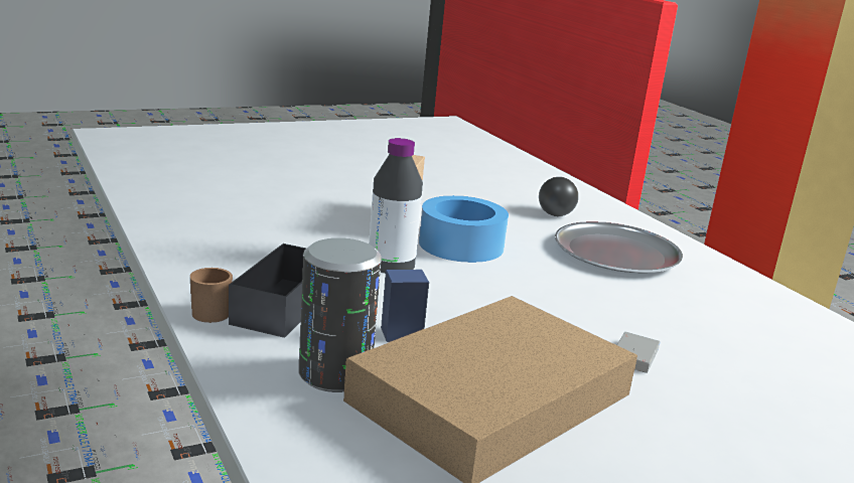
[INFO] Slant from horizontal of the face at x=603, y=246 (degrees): 0°
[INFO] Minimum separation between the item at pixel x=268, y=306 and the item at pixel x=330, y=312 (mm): 49 mm
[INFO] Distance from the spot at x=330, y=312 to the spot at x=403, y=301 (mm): 126 mm
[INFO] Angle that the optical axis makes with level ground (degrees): 22°
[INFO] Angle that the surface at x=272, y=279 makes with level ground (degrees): 89°
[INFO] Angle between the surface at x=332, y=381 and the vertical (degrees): 0°
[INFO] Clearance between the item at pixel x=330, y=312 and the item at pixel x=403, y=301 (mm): 48 mm
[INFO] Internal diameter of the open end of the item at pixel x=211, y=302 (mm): 35 mm
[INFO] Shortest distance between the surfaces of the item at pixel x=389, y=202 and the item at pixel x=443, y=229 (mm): 35 mm
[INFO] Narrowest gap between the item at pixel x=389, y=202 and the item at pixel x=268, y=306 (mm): 76 mm
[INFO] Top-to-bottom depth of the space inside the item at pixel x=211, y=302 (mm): 38 mm
